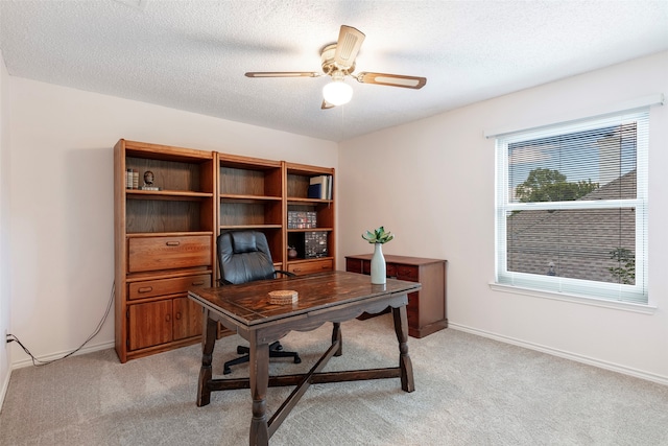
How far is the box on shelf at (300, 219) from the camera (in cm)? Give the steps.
Opposite edges: (287, 219), (317, 219)
Physical span ≈ 38.1 cm
Apparent span = 317 - 287 = 30 px
Focal length ≈ 330 px
Depth = focal length * physical span / apparent span = 330 * 38.1 / 30 = 419.1 cm
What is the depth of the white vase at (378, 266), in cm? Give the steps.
Opposite edges: (377, 242), (378, 285)
Physical span ≈ 29.7 cm
Apparent span = sqrt((378 - 377)^2 + (285 - 242)^2) = 43 px
Depth = focal length * physical span / apparent span = 330 * 29.7 / 43 = 227.9 cm
